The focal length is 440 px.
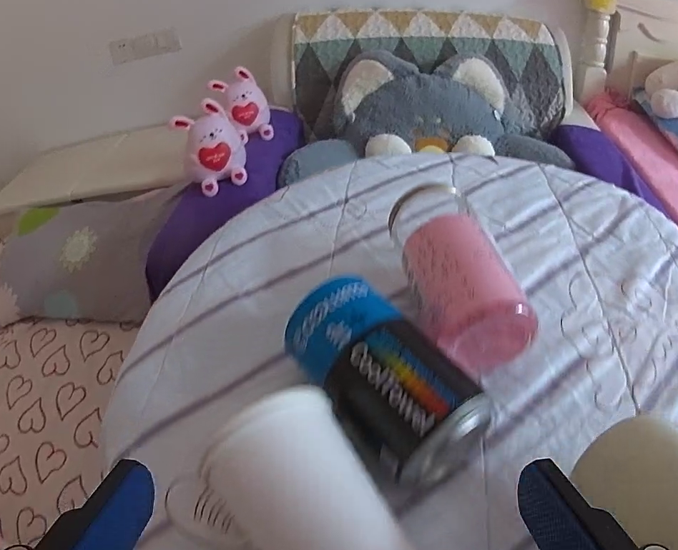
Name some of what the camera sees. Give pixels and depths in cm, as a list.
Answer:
- striped quilt [593,310]: 30.1 cm
- pink tumbler [461,288]: 24.5 cm
- white mug [307,496]: 16.1 cm
- dark drink can [400,396]: 19.4 cm

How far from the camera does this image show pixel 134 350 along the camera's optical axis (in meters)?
0.312

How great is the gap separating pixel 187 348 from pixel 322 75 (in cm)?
88.3

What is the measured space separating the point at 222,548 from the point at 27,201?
139.2 cm

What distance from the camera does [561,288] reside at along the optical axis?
319mm

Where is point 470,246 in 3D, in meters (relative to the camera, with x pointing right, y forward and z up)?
(0.081, 0.265, 0.019)

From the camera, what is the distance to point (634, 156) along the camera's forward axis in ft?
2.700

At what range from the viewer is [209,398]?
0.871 ft

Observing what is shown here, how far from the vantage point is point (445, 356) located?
216 millimetres

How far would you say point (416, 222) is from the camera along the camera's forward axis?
0.301m

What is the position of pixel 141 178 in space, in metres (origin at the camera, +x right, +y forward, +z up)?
(-0.529, 1.097, 0.275)

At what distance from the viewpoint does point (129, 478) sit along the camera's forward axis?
3.50 inches

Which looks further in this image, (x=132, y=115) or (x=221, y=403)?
(x=132, y=115)

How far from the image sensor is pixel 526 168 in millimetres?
463

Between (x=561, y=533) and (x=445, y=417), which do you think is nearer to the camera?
(x=561, y=533)

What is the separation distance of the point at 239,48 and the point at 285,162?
0.565 meters

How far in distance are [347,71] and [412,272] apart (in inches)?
31.97

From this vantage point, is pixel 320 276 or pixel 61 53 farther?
pixel 61 53
